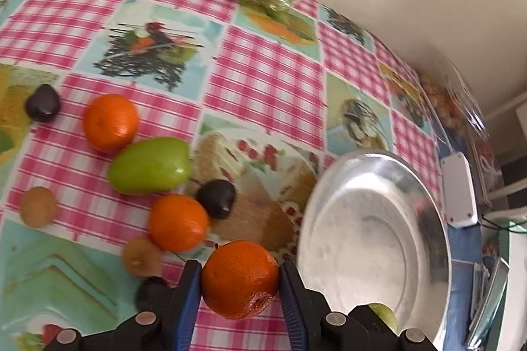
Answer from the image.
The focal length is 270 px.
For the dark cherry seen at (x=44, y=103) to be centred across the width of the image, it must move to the right.
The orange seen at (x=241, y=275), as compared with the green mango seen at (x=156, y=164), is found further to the right in the image.
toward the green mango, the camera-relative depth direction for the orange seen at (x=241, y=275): farther
